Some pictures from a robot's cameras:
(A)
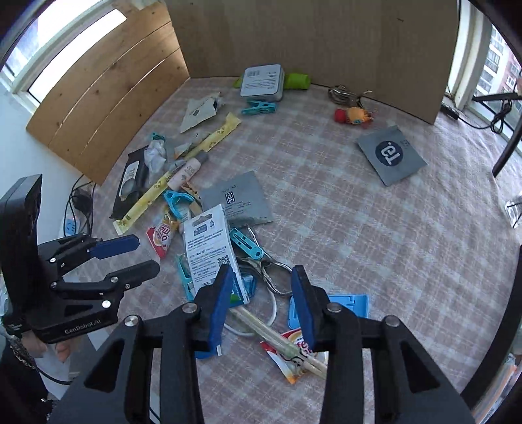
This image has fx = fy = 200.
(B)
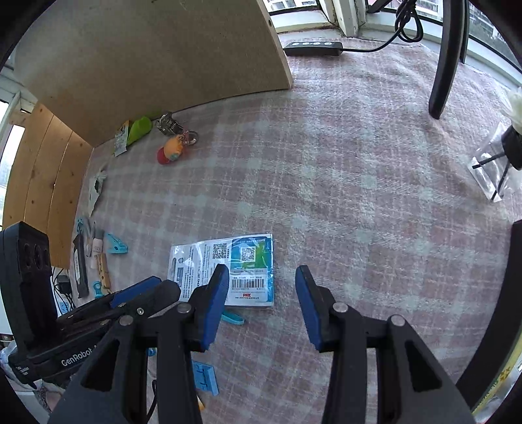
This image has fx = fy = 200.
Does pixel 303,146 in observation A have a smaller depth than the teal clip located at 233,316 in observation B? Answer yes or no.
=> No.
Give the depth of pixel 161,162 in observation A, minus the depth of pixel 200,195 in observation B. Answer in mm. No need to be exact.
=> 84 millimeters.
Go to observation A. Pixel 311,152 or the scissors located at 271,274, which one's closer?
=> The scissors located at 271,274.
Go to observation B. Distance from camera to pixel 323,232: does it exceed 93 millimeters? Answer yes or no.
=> Yes.
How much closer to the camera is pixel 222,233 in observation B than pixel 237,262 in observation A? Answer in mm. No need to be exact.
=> 35 millimeters.
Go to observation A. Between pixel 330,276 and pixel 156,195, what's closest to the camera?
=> Pixel 330,276.
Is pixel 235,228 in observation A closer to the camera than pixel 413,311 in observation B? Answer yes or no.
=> No.
